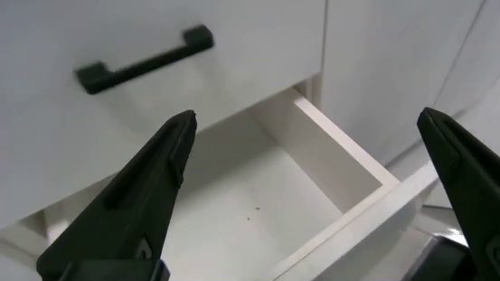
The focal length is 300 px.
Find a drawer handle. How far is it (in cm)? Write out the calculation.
Pixel: (97, 79)
Edges: (80, 83), (211, 36)
Size in the image = √((211 - 80)² + (83 - 36)²) = 139 px
Real size ≈ 10.1 cm
Depth = focal length · real size / size in the image = 300 · 10.1 / 139 = 21.8 cm
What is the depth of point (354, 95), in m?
0.453
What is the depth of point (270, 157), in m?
0.511
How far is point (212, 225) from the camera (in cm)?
43.7
